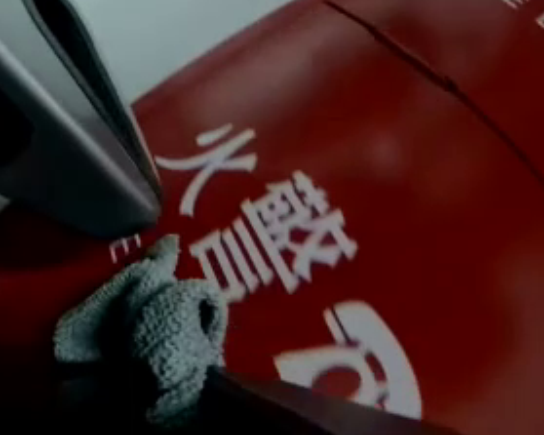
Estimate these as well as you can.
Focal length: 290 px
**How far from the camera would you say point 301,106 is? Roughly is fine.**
About 13 cm.

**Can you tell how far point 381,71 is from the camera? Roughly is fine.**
About 13 cm.

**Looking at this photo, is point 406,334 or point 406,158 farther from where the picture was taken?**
Point 406,158.

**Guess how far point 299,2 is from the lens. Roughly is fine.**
About 16 cm.

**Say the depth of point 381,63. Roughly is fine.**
About 13 cm.

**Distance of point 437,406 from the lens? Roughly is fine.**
About 8 cm.

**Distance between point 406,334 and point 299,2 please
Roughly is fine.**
About 18 cm.

